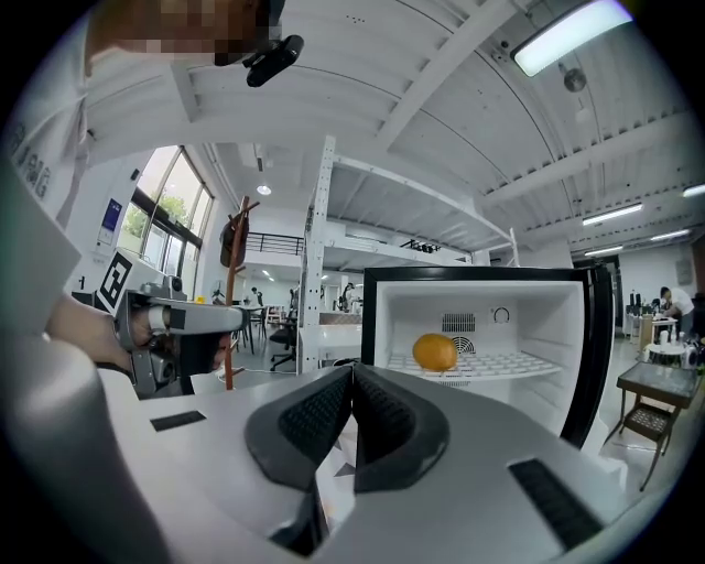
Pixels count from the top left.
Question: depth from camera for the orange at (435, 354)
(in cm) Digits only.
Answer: 25.9

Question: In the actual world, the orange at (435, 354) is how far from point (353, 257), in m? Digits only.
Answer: 0.610

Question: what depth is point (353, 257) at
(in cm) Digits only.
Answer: 79.9

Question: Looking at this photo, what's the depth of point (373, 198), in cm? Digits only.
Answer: 99.5

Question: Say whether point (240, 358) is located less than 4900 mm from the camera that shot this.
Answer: Yes.

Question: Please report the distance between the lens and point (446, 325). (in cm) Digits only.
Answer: 39.5

